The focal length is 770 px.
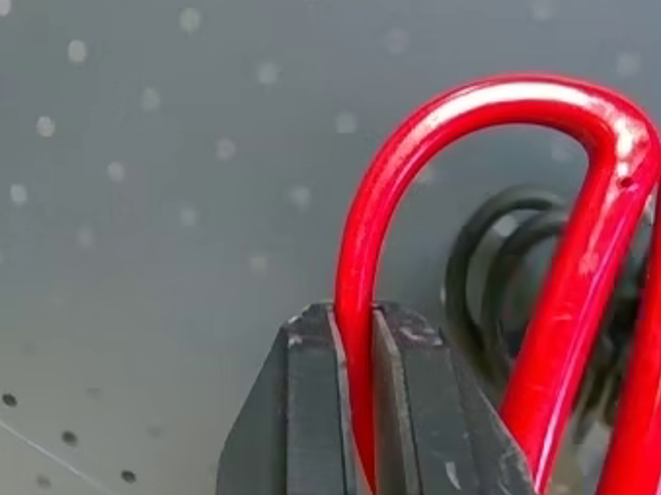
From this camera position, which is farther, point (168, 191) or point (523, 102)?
point (168, 191)

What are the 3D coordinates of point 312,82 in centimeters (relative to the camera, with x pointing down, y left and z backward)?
(-4.1, 0.5, -19.5)

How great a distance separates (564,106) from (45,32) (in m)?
0.150

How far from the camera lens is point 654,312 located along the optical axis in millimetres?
103

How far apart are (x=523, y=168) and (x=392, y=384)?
110mm

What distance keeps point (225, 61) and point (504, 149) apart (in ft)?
0.241

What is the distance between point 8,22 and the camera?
0.205m

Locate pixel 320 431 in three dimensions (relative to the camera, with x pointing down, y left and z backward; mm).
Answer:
(21, 1, -88)

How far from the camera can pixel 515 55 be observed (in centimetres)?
18.4

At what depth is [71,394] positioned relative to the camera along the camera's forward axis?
0.245 meters

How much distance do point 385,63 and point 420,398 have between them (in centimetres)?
11.7

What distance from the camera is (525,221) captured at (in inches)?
6.59

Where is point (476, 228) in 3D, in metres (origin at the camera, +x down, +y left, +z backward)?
(-0.004, -0.032, -0.174)

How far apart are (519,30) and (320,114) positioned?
0.052 metres

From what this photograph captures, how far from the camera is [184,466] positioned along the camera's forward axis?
246 millimetres

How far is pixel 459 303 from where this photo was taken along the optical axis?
0.179 meters

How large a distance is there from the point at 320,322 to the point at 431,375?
0.022 m

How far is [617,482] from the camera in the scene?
10.5 centimetres

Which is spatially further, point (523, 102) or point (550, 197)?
point (550, 197)

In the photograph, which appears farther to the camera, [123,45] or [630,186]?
[123,45]

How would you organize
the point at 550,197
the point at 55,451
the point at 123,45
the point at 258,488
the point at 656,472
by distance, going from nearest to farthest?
the point at 258,488 → the point at 656,472 → the point at 550,197 → the point at 123,45 → the point at 55,451

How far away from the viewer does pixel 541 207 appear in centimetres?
16.9

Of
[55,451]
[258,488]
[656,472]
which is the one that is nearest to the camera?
[258,488]
